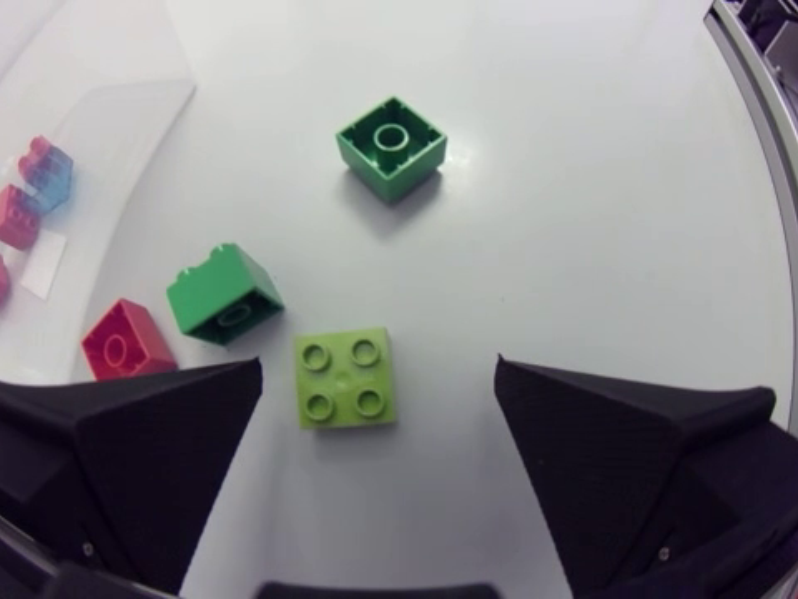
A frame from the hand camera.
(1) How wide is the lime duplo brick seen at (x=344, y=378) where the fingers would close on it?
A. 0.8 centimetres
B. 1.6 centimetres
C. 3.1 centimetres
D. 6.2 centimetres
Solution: C
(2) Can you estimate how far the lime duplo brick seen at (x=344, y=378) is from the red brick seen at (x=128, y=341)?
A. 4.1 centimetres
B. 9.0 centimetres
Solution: B
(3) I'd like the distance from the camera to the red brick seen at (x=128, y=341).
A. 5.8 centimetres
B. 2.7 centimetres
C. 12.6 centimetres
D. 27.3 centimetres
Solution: C
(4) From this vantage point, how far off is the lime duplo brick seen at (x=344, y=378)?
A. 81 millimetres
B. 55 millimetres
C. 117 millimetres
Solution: C
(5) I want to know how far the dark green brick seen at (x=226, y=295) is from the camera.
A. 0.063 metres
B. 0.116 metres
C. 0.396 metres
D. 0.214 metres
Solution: B
